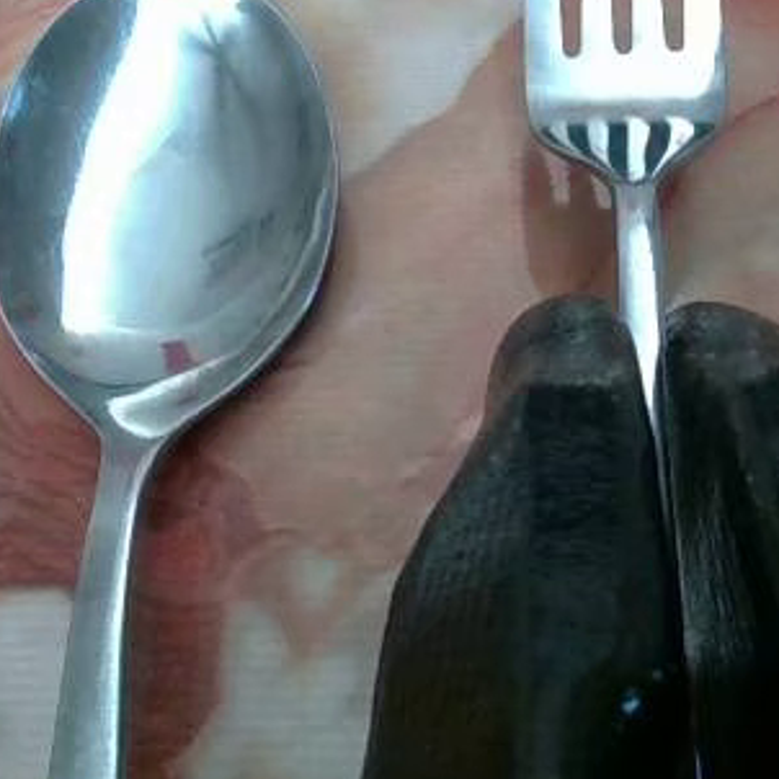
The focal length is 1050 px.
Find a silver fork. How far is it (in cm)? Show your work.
Position in the image: (633, 112)
Edges: (527, 103), (723, 103)
Size in pixels = 723 - 527 = 196 px
Real size: about 2.6 cm
Distance from the camera = focal length * real size / size in pixels = 1050 * 2.6 / 196 = 13.9 cm
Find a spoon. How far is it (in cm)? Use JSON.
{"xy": [163, 187], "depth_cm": 11.5}
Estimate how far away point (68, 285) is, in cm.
11.3
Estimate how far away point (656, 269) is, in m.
0.126
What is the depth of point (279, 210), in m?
0.117
